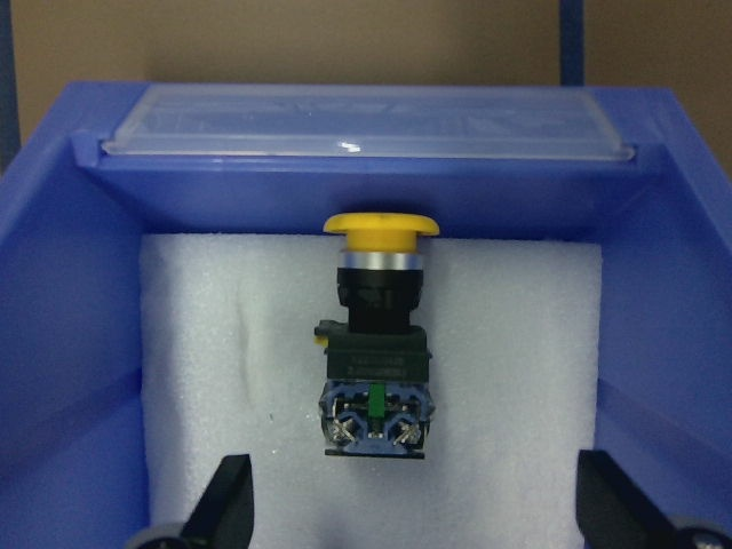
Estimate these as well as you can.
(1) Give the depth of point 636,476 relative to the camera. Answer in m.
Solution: Estimated at 0.188 meters.
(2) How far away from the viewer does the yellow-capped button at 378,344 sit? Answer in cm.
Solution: The camera is 18.8 centimeters from the yellow-capped button at 378,344.
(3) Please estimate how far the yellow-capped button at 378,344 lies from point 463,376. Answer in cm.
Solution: Looks like 4.7 centimeters.
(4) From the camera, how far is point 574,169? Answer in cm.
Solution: 16.8 centimeters, roughly.
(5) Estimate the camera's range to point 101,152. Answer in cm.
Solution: 17.2 centimeters or so.
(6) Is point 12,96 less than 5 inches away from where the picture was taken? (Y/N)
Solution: N
